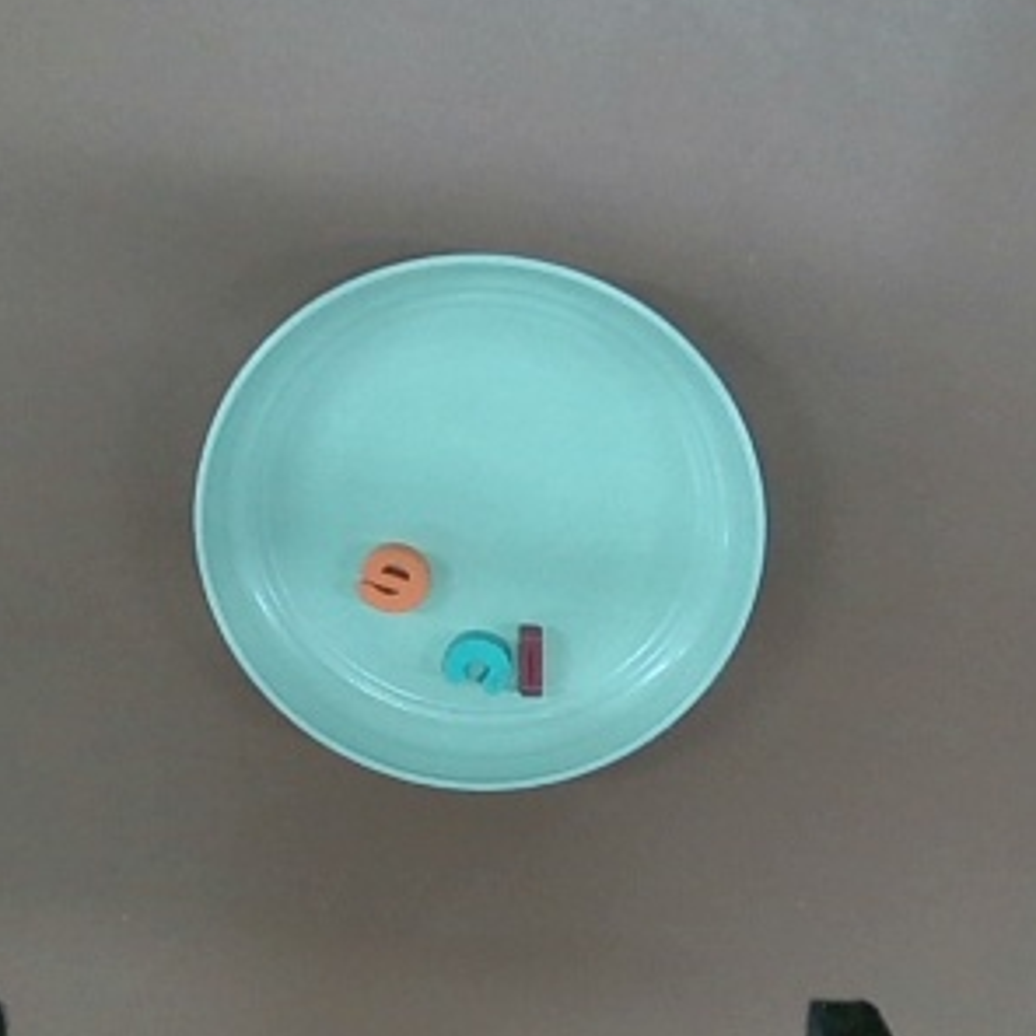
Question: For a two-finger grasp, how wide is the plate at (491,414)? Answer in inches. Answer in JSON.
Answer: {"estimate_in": 7.8}

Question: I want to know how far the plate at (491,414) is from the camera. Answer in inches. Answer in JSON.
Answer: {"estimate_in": 18.8}

